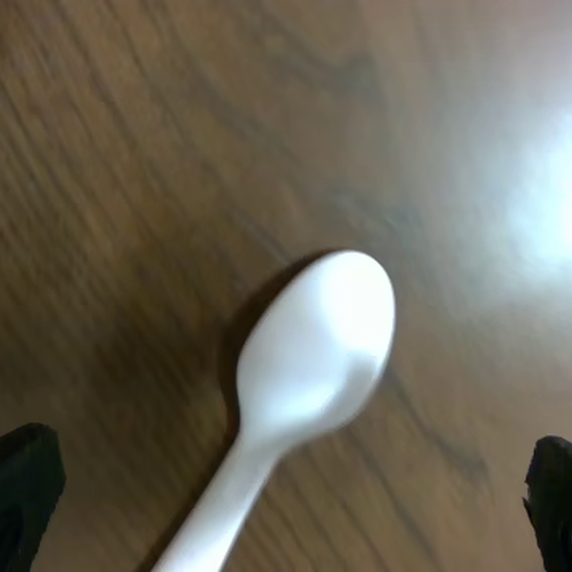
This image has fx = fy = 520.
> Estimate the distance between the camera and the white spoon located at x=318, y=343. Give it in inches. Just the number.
5.0
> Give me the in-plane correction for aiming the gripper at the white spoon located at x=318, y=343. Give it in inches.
right by 0.3 / up by 0.2
